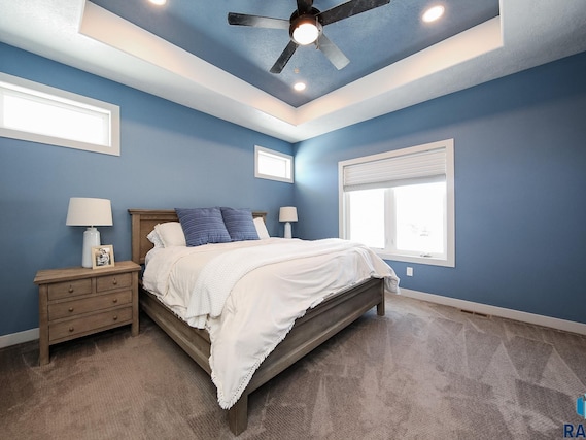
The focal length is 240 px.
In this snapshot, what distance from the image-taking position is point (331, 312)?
6.59 feet

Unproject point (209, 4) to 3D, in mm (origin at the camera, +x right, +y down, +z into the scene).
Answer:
(-729, -1859, 2004)

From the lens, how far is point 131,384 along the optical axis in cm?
153

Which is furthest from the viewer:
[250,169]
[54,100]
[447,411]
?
[250,169]

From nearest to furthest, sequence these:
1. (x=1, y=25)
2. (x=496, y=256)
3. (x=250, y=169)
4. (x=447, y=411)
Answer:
(x=447, y=411), (x=1, y=25), (x=496, y=256), (x=250, y=169)

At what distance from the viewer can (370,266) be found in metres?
2.52

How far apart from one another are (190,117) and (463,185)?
144 inches

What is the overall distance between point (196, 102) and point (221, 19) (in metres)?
1.13

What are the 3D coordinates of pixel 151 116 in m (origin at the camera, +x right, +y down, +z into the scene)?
(-1.76, -1.28, 2.84)

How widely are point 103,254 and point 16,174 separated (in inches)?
40.2

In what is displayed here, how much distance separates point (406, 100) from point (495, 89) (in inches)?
35.2

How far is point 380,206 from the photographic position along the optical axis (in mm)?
3786

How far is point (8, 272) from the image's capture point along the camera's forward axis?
1952 millimetres

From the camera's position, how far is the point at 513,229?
8.90 ft

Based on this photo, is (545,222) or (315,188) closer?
(545,222)

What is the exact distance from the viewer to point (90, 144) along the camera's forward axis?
236 cm

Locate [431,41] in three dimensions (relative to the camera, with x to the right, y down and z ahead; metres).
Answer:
(1.45, -1.89, 2.60)

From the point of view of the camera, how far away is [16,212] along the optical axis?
6.50 ft

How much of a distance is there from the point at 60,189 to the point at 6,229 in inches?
20.4

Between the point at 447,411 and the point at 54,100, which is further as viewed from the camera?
the point at 54,100

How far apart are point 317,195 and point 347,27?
8.28 feet

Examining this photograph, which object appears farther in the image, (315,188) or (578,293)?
(315,188)

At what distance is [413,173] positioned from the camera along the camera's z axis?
3363 millimetres
